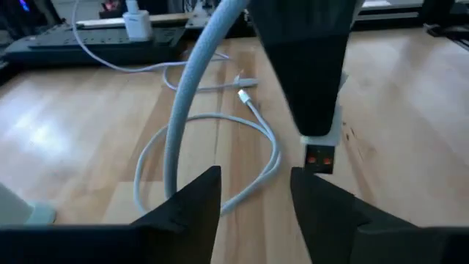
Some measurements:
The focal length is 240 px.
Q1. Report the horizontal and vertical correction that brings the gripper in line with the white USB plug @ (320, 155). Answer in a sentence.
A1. To line the gripper up with the white USB plug @ (320, 155), it should move 0.9 inches right and 0.6 inches up.

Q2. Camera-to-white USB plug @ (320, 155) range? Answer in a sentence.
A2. The z-distance from the camera to the white USB plug @ (320, 155) is 3.8 inches.

